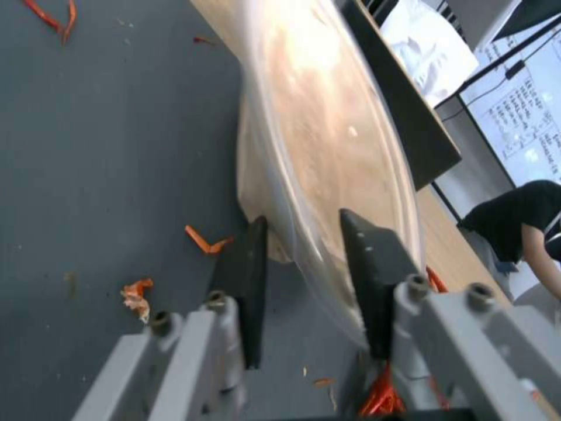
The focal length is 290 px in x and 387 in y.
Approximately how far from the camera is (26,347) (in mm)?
94

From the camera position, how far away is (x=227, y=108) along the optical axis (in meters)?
0.218

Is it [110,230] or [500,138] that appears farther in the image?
[500,138]

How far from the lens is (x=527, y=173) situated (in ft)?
7.368

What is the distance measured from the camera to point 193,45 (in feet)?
0.731

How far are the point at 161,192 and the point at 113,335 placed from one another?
2.36 inches

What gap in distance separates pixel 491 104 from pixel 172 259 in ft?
8.563

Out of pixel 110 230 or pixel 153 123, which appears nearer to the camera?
pixel 110 230

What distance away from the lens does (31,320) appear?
0.098 meters

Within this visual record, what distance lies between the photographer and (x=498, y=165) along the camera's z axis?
7.949 ft

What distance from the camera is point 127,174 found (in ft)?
0.468

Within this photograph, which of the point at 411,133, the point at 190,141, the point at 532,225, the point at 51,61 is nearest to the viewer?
the point at 51,61

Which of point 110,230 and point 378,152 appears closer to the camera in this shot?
point 110,230

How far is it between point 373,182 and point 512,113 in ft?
8.473

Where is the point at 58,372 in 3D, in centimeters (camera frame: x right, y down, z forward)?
(-7.7, 4.1, 9.7)

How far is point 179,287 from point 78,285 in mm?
41

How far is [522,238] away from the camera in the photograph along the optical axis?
1.541 metres

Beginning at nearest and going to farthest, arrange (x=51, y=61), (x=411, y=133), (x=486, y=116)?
(x=51, y=61)
(x=411, y=133)
(x=486, y=116)

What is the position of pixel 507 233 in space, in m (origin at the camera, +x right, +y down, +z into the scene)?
(1.314, 0.092, 1.623)

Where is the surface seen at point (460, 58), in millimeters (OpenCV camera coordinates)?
(244, -156, 380)

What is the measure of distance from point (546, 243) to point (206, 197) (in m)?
1.967

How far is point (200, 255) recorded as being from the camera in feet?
0.495

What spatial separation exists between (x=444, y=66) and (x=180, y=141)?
37.1 centimetres
